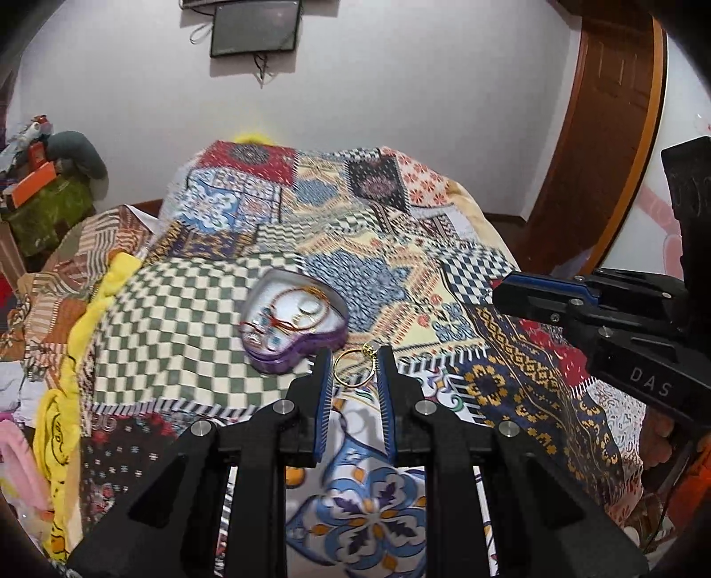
am i right that pixel (299, 492) is further from camera than pixel (379, 178)
Return a boolean.
false
Work out how far pixel (166, 172) is from the camera's viewpoint. Report lengths in cm.
Somewhere near 111.6 centimeters.
Is it pixel (520, 455) or pixel (186, 168) that's closer to the camera?
Going with pixel (520, 455).
